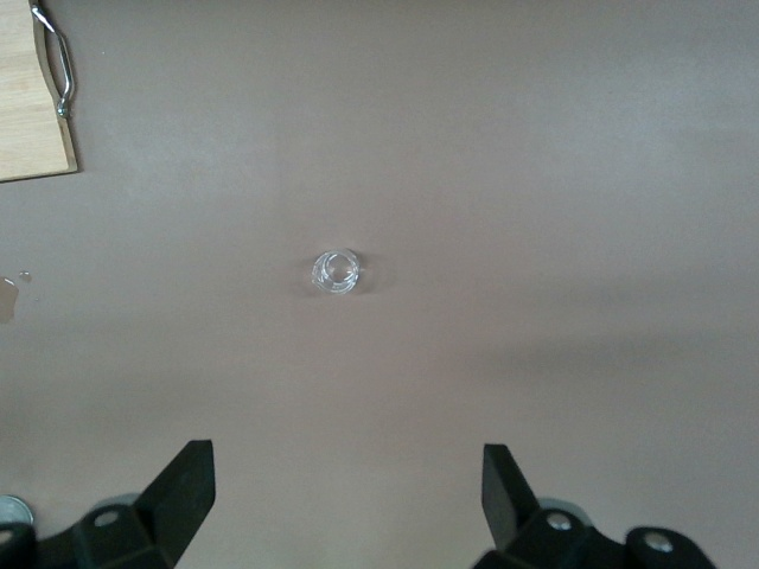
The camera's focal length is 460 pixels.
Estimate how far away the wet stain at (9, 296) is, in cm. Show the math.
Actual span ≈ 5.4 cm
Edges: (9, 280), (9, 321)
Apparent span = 321 - 280 = 41 px
Depth = focal length · actual span / apparent span = 460 · 5.4 / 41 = 60.6 cm
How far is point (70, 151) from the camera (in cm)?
53.1
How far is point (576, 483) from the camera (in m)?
0.602
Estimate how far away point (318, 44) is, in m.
0.510
